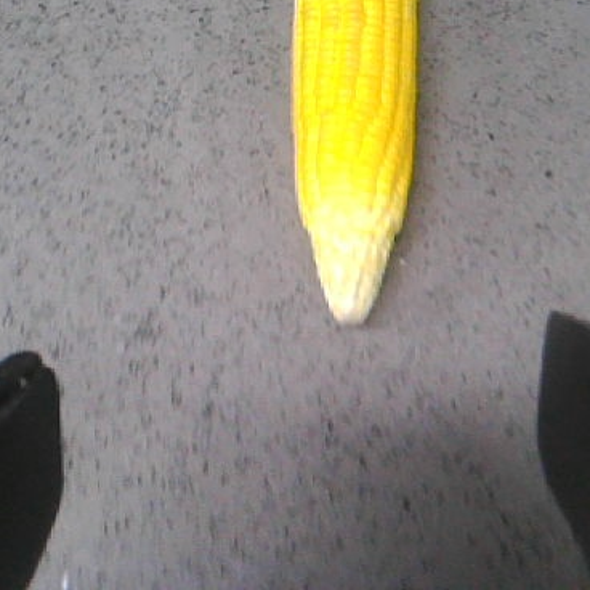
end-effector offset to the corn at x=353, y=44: Right: 1.9 cm, up: 1.9 cm, forward: 19.0 cm.
